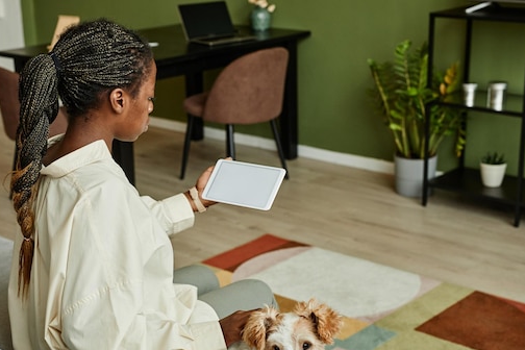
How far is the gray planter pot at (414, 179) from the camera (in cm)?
440.6
